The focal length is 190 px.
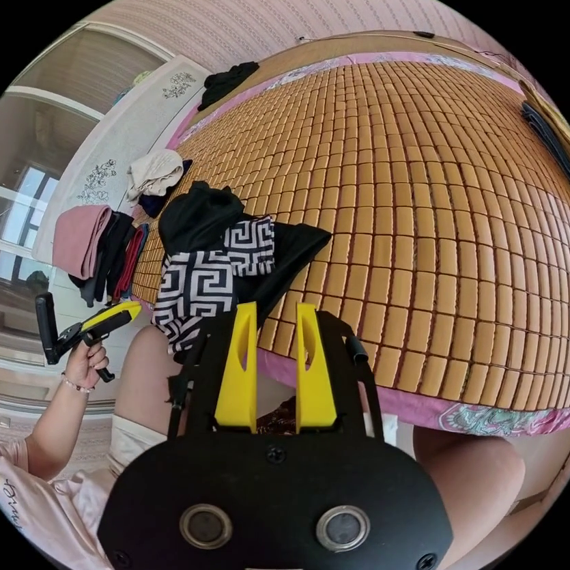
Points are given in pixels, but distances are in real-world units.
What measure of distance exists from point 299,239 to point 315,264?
4.0cm

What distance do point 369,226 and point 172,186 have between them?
671 millimetres

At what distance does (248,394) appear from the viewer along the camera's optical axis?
62 millimetres

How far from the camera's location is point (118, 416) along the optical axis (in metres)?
0.23

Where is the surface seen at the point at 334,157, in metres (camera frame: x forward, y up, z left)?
(0.271, 0.208, -0.082)

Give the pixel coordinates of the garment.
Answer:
[222,250]

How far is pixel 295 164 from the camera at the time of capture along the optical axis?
306mm

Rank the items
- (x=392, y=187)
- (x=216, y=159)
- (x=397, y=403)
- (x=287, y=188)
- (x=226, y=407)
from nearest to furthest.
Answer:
(x=226, y=407) < (x=397, y=403) < (x=392, y=187) < (x=287, y=188) < (x=216, y=159)

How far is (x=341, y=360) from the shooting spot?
0.252ft

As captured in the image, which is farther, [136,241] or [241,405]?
[136,241]

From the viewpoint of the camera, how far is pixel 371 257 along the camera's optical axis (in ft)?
0.68

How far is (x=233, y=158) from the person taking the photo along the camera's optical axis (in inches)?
16.75

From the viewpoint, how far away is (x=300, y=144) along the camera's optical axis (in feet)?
1.05

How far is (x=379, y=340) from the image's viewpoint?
0.582 feet

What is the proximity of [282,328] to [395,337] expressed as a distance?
133mm

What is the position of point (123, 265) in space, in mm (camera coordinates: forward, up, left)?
(534, 82, 569)

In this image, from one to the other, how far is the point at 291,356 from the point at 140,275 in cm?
61.5

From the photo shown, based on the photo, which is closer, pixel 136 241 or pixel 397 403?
pixel 397 403
